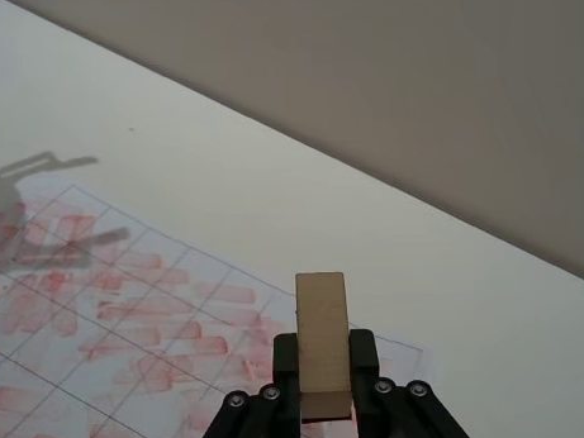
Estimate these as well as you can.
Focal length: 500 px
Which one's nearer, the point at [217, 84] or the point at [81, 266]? The point at [81, 266].
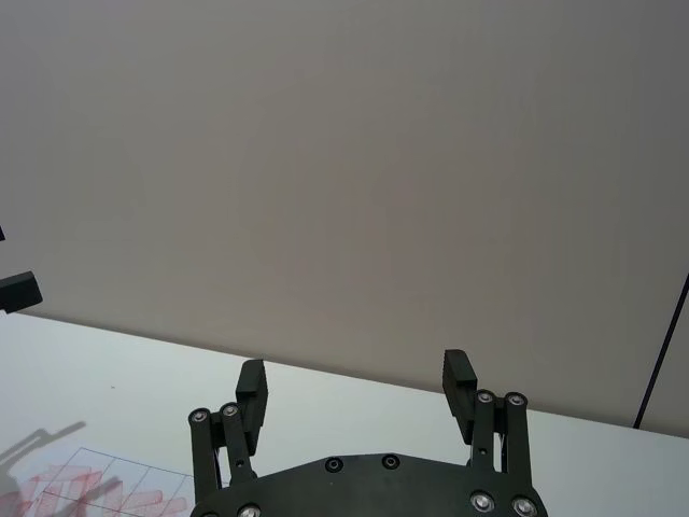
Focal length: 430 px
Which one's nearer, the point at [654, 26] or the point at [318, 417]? The point at [654, 26].
